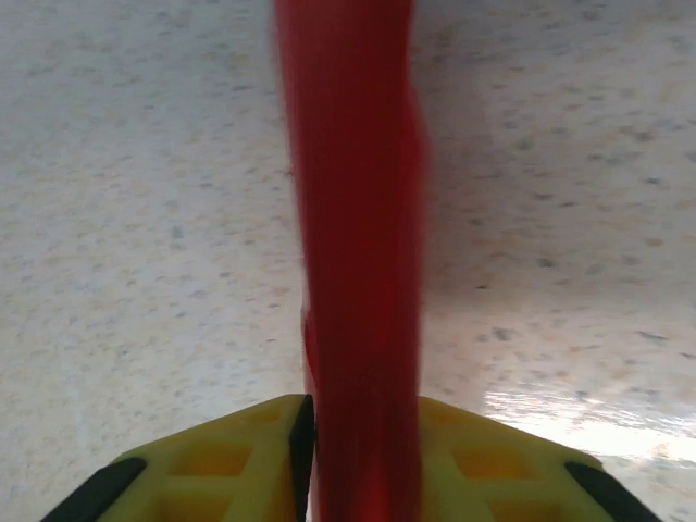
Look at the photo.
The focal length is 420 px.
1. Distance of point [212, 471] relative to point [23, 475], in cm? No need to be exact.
30 cm.
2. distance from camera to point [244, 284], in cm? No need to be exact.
17 cm.
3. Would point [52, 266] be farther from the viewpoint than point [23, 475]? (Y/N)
N.
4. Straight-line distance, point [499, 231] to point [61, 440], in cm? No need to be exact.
28 cm.
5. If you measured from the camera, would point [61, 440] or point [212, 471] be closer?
Point [212, 471].
